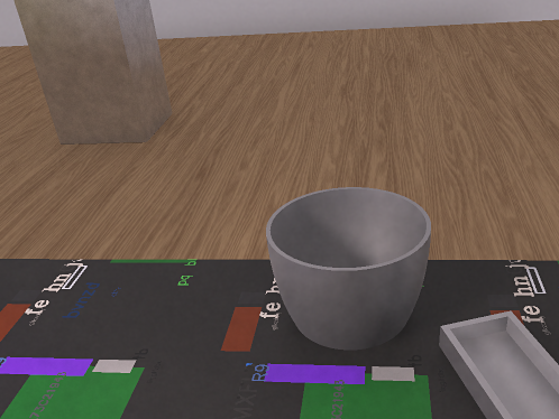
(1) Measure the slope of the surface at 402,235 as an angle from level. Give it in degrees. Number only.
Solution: 84
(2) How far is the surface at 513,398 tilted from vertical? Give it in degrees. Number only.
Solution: 90
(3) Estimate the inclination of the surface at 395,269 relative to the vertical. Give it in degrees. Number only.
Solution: 0
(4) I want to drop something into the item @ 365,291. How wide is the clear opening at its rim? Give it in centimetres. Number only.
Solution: 11
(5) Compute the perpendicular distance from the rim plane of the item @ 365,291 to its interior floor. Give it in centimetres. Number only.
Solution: 8
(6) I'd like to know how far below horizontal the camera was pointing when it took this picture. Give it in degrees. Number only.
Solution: 28
